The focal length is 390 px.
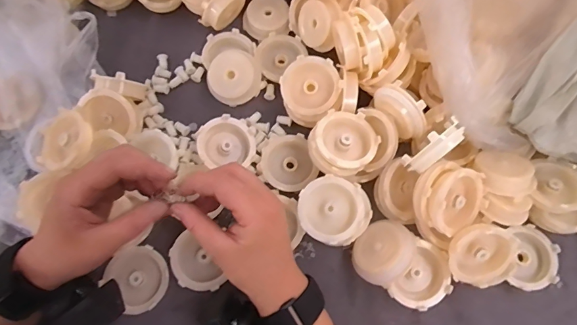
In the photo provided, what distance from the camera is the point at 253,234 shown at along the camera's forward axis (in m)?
0.280

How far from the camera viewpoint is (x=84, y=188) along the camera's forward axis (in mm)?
262

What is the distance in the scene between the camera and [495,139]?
34.9 centimetres

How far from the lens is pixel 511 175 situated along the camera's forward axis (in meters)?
0.350

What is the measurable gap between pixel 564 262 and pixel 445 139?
192mm

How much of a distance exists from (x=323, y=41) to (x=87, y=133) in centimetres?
25.3

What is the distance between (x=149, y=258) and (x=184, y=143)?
0.119m

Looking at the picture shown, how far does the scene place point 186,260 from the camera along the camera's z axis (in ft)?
1.176

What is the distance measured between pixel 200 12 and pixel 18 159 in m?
0.246

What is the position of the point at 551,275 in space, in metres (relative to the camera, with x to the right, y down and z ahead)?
(0.245, 0.105, 0.366)

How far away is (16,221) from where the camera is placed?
0.354 m

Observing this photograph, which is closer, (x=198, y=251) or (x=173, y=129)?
(x=198, y=251)

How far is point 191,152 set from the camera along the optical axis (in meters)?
0.407

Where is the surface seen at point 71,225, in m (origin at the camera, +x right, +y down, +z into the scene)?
(-0.149, 0.044, 0.271)

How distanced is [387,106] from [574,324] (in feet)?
0.882

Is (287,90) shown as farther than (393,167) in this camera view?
Yes

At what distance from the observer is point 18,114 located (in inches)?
16.09

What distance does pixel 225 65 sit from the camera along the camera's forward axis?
41.7cm

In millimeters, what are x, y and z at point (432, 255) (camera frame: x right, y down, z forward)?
(131, 85, 359)

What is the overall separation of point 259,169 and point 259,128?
0.046m
